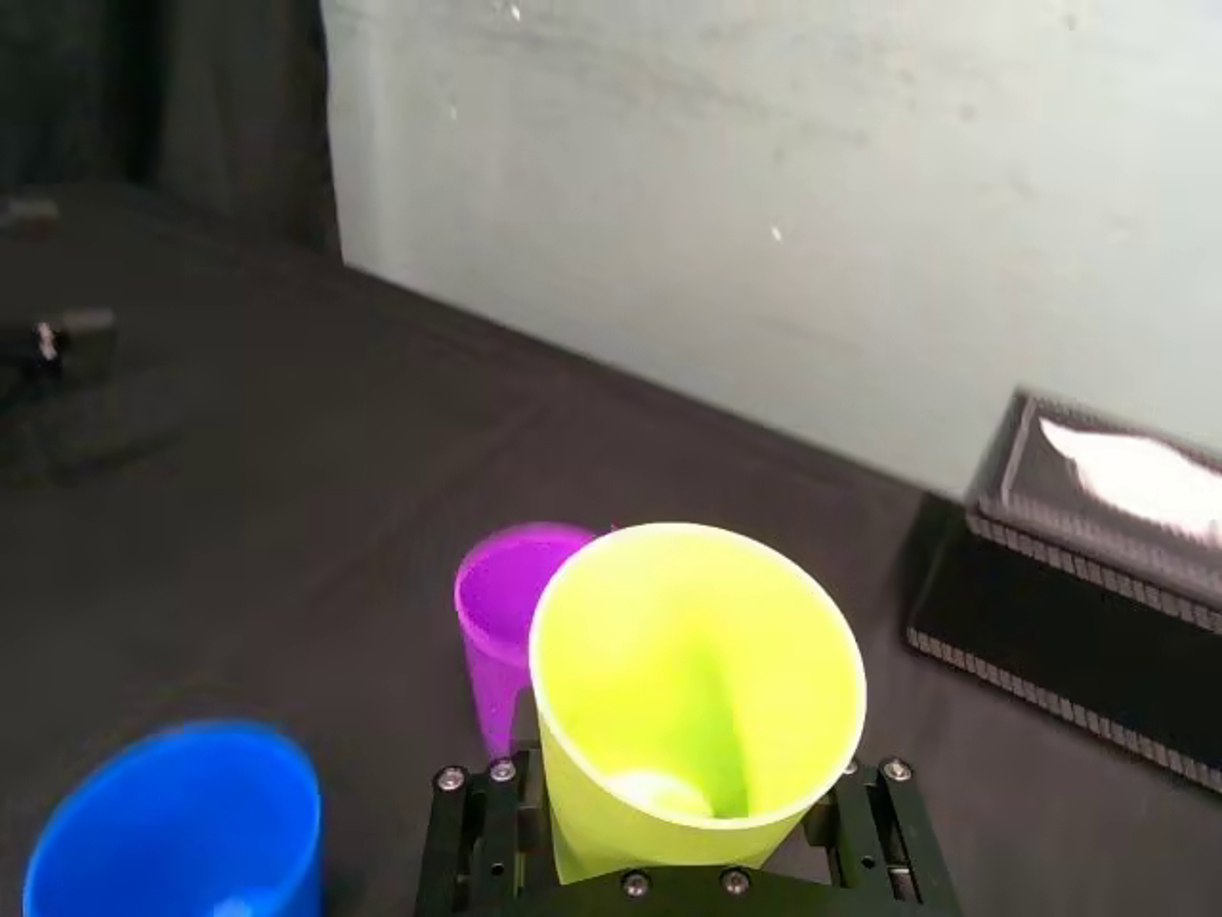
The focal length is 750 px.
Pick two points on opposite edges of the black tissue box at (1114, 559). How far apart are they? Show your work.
Actual span ≈ 13.7 cm
Edge pixels: (1044, 708), (1170, 442)
Span in pixels = √((1170 − 1044)² + (708 − 442)²) = 294 px
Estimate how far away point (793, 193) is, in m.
0.70
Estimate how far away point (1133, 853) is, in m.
0.30
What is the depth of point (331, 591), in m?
0.36
